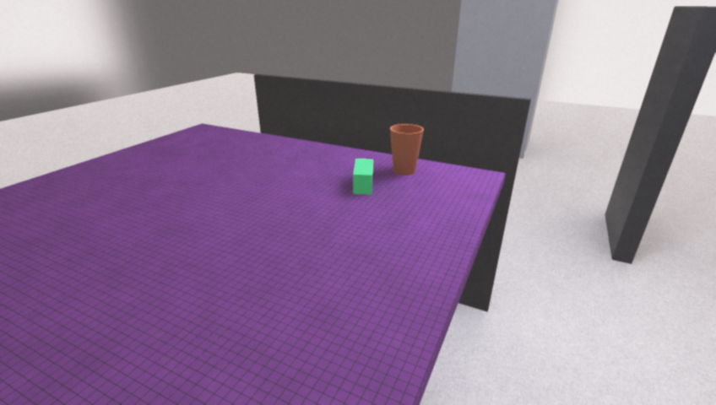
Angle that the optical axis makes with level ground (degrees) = 27
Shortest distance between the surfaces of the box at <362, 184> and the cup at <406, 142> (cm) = 6
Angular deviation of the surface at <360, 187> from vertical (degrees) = 0
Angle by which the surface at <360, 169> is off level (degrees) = 0
